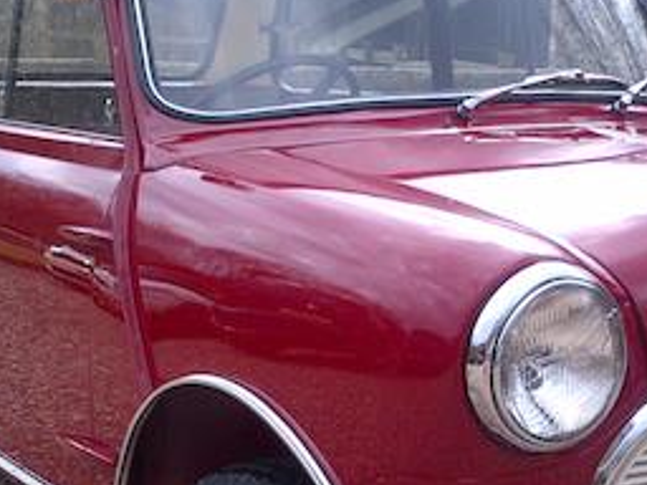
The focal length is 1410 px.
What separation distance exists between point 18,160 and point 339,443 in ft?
4.58

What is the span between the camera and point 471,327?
206cm

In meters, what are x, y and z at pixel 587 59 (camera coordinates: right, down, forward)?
(0.63, -0.44, 3.40)

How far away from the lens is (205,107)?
2.93m

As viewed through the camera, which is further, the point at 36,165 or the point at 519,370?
the point at 36,165

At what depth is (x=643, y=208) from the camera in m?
2.41

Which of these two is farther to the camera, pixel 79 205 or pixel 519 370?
pixel 79 205

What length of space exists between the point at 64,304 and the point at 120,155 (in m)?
0.35

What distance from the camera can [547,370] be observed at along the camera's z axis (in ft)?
6.87

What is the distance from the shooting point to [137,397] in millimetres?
2734

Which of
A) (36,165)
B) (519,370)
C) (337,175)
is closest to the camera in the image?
(519,370)

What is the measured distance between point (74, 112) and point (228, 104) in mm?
421

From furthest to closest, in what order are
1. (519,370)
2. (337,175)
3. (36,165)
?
(36,165), (337,175), (519,370)

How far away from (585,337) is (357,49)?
1.21 meters

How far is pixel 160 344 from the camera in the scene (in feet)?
8.66

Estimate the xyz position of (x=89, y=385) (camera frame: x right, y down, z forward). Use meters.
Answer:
(-0.48, 0.30, 2.95)

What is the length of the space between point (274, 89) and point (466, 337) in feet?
3.67

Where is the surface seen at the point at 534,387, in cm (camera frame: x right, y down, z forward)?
(31, 22, 208)

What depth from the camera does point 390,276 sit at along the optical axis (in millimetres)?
2186

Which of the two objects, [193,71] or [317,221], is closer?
[317,221]

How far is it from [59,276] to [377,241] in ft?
3.34

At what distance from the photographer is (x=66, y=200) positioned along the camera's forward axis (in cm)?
302

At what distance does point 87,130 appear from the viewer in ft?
10.2
